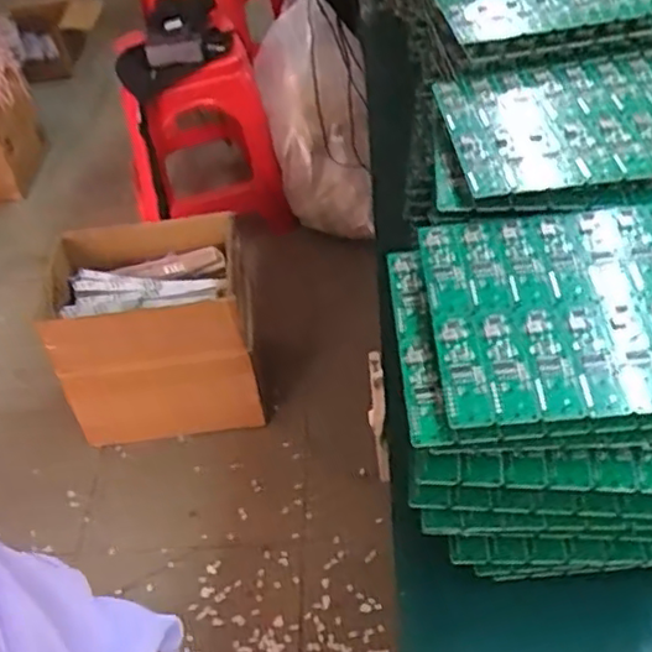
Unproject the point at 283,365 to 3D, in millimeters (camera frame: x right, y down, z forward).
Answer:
(-85, 80, 1567)

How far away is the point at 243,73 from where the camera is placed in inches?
60.02

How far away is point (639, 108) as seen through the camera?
0.50 meters

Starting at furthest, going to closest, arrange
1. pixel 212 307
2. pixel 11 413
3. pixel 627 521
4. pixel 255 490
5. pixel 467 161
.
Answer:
pixel 11 413 → pixel 255 490 → pixel 212 307 → pixel 467 161 → pixel 627 521

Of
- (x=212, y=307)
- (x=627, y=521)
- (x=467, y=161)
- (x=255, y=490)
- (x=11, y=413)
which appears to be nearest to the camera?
(x=627, y=521)

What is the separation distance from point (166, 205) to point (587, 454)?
151.9 cm

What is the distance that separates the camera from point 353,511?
4.241ft

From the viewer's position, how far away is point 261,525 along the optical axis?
129.3 cm

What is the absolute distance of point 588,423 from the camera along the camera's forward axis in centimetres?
37.3

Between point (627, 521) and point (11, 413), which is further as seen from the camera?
point (11, 413)

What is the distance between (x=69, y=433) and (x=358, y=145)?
815 mm

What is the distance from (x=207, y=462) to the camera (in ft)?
4.49

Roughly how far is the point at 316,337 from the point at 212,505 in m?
0.41

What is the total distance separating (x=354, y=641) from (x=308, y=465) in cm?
32.3

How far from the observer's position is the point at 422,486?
401 millimetres

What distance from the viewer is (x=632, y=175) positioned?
0.46 m

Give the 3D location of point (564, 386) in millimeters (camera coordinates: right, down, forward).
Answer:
(116, 30, 380)

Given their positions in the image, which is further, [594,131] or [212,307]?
[212,307]

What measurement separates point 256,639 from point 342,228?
0.94m

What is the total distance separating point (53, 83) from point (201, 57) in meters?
0.92

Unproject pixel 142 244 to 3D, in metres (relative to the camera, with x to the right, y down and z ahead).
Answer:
(-0.321, -0.143, 1.355)

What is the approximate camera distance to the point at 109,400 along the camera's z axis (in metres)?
1.34

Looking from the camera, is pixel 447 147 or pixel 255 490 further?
pixel 255 490
